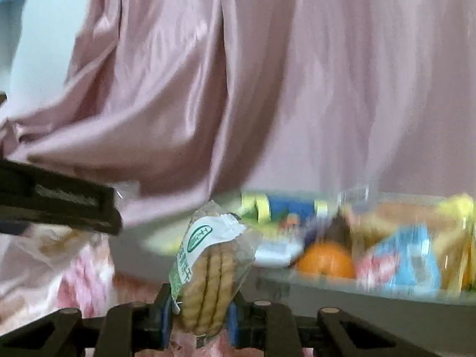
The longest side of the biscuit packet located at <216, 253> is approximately 0.05 m.
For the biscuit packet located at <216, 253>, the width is 0.03 m.
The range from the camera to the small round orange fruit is 0.17 m.
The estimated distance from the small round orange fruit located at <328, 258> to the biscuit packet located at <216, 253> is 0.09 m.
